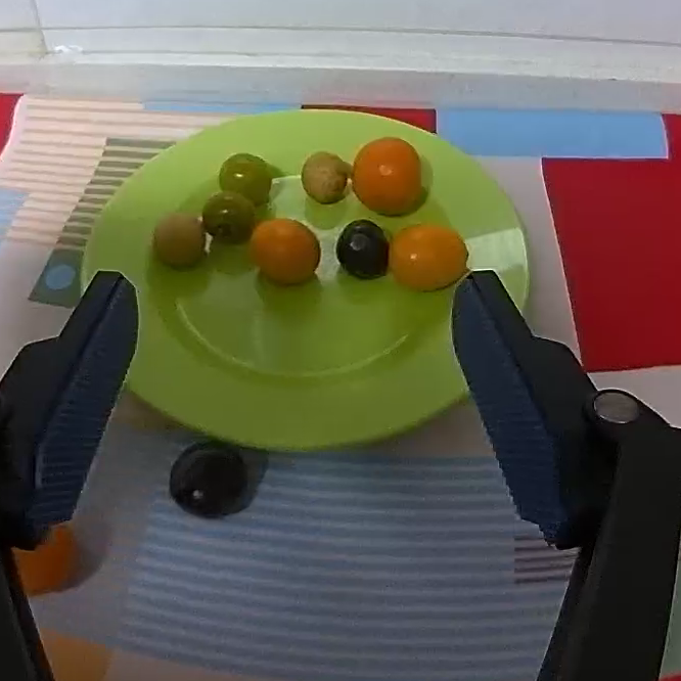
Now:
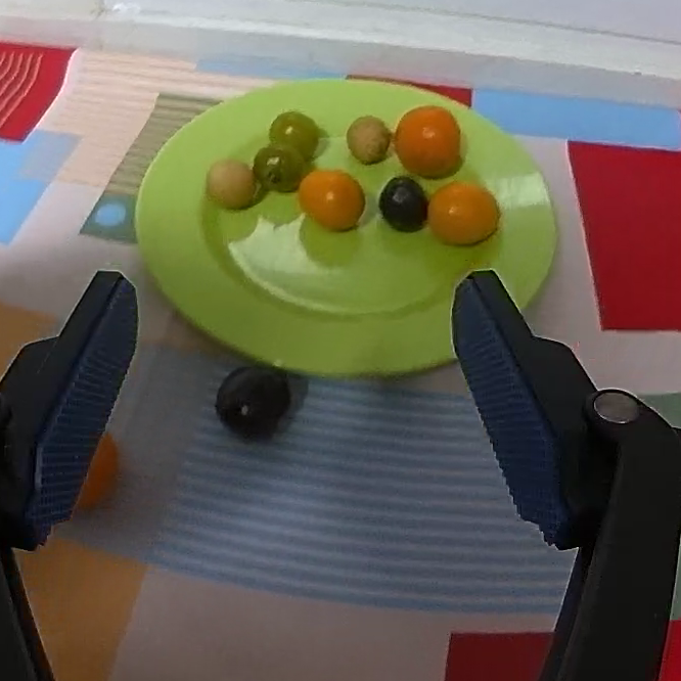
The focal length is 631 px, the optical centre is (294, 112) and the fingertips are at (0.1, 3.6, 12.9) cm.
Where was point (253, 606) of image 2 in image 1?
out of view
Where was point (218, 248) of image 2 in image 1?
[168, 313]
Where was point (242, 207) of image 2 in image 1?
[191, 265]
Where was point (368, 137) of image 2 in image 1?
[324, 175]
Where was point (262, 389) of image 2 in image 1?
[215, 470]
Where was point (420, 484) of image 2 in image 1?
[391, 557]
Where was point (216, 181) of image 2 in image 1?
[163, 238]
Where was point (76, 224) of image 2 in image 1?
[26, 288]
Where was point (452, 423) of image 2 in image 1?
[423, 490]
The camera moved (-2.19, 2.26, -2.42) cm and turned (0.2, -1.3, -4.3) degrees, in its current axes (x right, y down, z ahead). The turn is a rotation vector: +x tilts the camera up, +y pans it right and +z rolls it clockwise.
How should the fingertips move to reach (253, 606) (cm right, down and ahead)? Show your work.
Same point in image 1: out of view, so can't triangulate
Depth by eye ≈ 17.3 cm
Right of the camera ≈ -1.5 cm
Down from the camera ≈ 17.6 cm
Offset = (right, down, depth) - fingertips = (-1.5, 17.6, 17.3) - (0.1, 3.6, 12.9) = (-1.6, 14.0, 4.4) cm
Between the fingers? no
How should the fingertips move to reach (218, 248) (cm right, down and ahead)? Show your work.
Same point in image 1: (168, 313)
Lens distortion: too large to triangulate
Depth by eye ≈ 31.3 cm
Right of the camera ≈ -3.9 cm
Down from the camera ≈ 6.9 cm
Offset = (right, down, depth) - fingertips = (-3.9, 6.9, 31.3) - (0.1, 3.6, 12.9) = (-4.0, 3.3, 18.4) cm
Between the fingers? no
